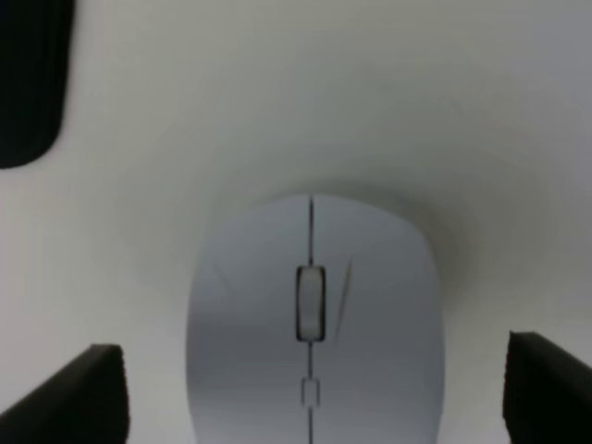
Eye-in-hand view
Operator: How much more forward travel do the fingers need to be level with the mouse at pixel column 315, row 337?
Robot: 1.0 centimeters
